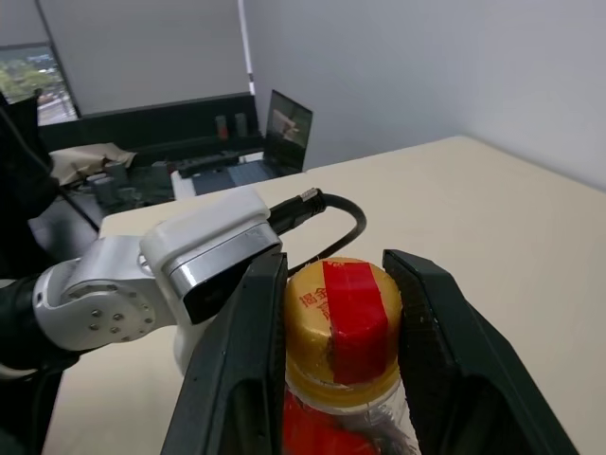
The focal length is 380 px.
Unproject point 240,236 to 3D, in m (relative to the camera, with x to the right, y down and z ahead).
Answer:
(-0.022, 0.004, 0.137)

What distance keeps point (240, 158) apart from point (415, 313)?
3.290 ft

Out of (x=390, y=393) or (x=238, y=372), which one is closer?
(x=238, y=372)

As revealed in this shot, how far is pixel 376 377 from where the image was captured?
0.270 ft

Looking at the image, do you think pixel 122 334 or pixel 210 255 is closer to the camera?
pixel 210 255

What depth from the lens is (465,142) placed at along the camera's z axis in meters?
0.79

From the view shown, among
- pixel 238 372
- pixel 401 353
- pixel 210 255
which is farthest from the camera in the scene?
pixel 210 255

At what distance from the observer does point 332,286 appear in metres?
0.09

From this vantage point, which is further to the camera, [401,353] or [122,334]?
[122,334]

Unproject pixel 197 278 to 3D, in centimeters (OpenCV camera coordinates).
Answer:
(-3.4, 1.7, 12.4)

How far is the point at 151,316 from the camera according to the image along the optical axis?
0.698 feet

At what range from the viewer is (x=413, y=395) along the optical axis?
77 mm

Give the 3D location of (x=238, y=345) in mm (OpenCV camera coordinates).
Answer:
(-11, 20, 64)

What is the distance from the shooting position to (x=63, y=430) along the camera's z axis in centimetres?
31.7

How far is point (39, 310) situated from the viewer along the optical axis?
8.25 inches

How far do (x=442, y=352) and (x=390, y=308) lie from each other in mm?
18

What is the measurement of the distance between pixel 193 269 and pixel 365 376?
7.0cm

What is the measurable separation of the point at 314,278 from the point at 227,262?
1.95 inches

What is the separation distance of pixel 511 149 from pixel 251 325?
31.89 inches

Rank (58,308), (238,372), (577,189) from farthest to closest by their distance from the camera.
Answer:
(577,189), (58,308), (238,372)

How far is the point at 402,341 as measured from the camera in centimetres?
8.3

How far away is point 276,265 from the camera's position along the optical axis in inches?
3.33
